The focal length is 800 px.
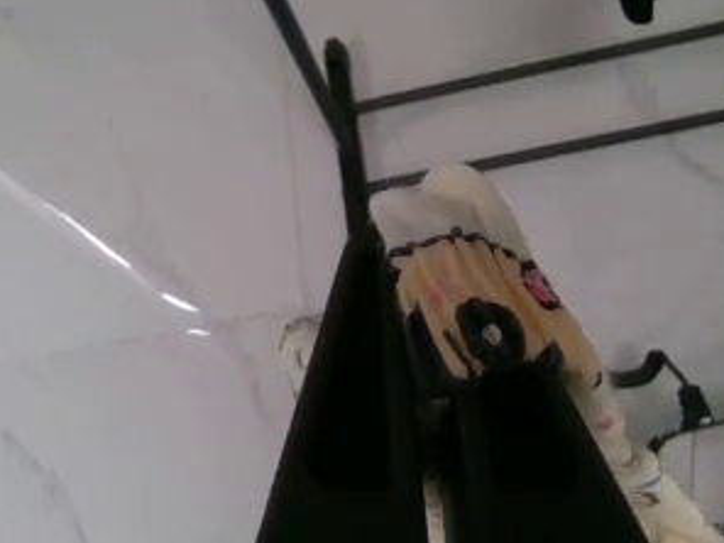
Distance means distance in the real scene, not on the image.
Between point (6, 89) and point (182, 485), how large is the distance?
2.520 feet

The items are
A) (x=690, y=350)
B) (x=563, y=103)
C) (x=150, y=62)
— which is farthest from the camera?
(x=150, y=62)

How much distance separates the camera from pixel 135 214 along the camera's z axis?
49.44 inches

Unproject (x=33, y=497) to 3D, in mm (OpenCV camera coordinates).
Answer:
(-473, 326, 1132)

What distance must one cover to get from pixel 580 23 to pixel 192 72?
0.628 metres

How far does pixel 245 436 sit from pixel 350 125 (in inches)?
19.25

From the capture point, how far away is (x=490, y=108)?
1202mm

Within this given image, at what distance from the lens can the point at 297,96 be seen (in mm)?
1270

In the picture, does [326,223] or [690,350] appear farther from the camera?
[326,223]

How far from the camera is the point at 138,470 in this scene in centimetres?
112.2

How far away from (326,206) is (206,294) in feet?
0.732

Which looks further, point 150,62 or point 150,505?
point 150,62

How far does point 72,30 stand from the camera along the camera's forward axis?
1383 millimetres

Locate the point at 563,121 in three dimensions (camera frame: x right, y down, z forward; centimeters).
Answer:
(29.6, -22.1, 117.6)

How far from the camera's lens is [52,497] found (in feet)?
3.699

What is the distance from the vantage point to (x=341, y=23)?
1.296 metres

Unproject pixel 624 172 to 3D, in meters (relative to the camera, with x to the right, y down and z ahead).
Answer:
(0.372, -0.140, 1.135)

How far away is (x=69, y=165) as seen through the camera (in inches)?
51.27

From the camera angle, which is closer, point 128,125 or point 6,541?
point 6,541

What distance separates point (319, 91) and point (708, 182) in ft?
1.804

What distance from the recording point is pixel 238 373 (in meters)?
1.146

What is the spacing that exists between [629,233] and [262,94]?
605 mm

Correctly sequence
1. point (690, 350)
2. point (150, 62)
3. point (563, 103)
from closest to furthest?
1. point (690, 350)
2. point (563, 103)
3. point (150, 62)
